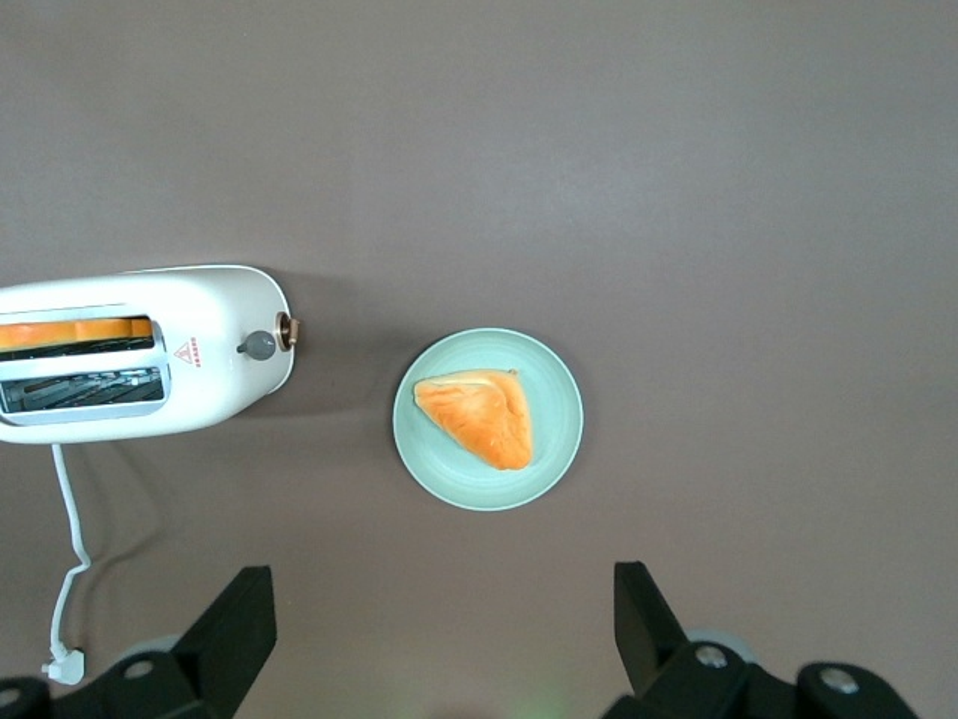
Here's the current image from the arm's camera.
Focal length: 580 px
Which way should you move, and how far in each direction, so you point directly at the toaster near <147, 352>? I need it in cm. -> left 25.8 cm; up 2.2 cm
How much farther forward along the gripper's axis is the toaster near <147, 352> than the fingertips? I need it in cm. -> 29.9 cm
